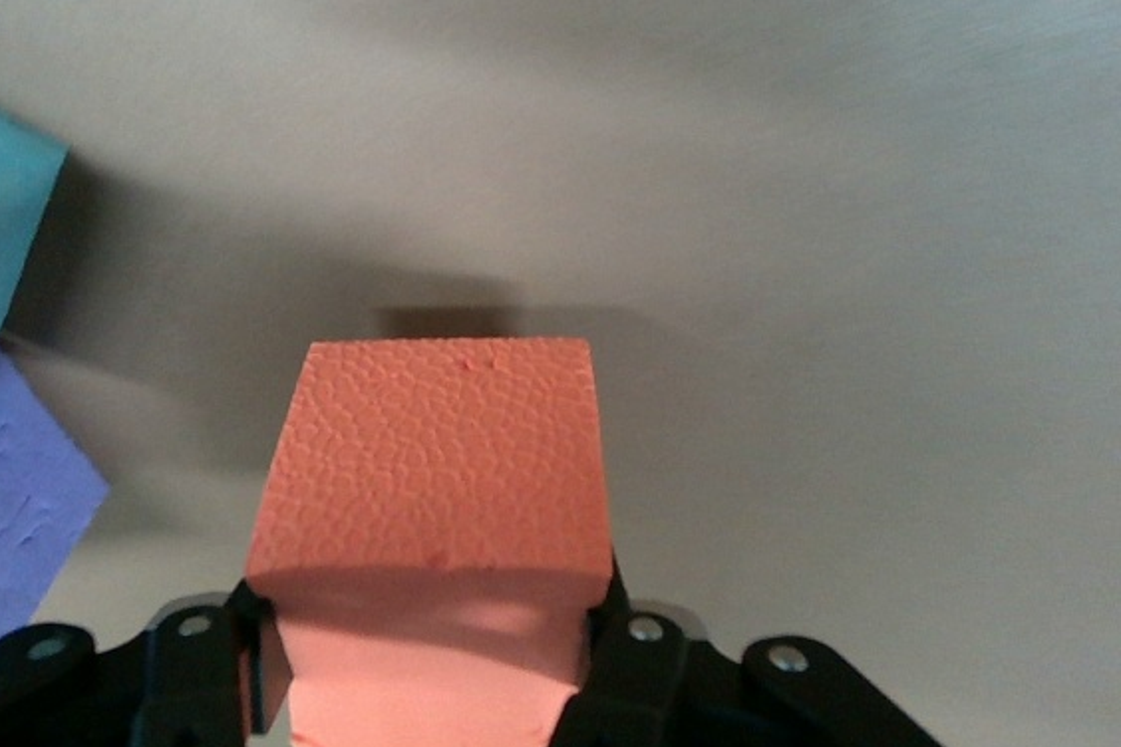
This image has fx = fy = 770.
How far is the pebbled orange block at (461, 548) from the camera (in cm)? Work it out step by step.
Real span ≈ 5.8 cm
Endpoints: (251, 548), (611, 548)
Span in the image = 611 − 251 = 360 px
Depth = focal length × real span ÷ span in the image = 770 × 5.8 ÷ 360 = 12.4 cm
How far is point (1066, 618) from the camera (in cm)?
24.2
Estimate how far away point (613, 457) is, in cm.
21.2
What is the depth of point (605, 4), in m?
0.154
